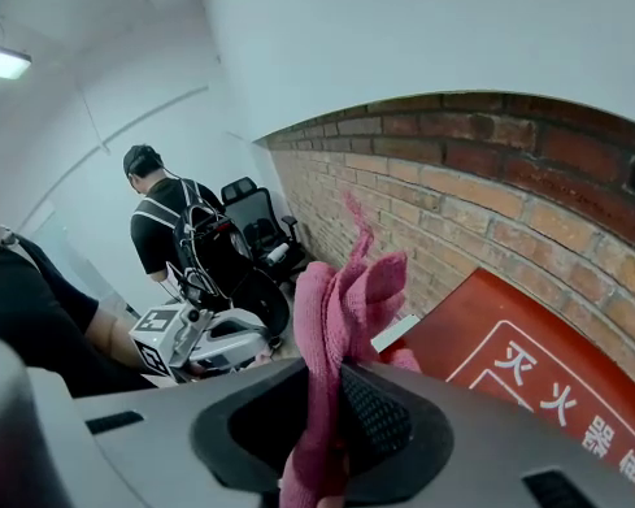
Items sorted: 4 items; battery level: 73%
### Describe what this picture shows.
A gripper holds a pink knitted item in a room with a brick wall, a red box with white Chinese characters, an office chair, and a person in a black cap wearing a backpack.

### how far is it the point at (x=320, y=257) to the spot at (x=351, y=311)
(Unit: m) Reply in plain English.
The segment joining the point at (x=320, y=257) and the spot at (x=351, y=311) has a length of 1.727 m.

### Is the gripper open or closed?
The gripper looks closed on a pink knitted item.

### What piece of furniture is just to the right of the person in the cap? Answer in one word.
Chair

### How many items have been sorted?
4 items

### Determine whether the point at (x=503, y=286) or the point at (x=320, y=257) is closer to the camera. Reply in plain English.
In this photo, of the point at (x=503, y=286) and the point at (x=320, y=257), the one closer to the camera is the point at (x=503, y=286).

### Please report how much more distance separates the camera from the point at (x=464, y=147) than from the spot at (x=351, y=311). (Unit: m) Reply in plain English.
The distance from the camera to the point at (x=464, y=147) exceeds that to the spot at (x=351, y=311) by 0.180 m.

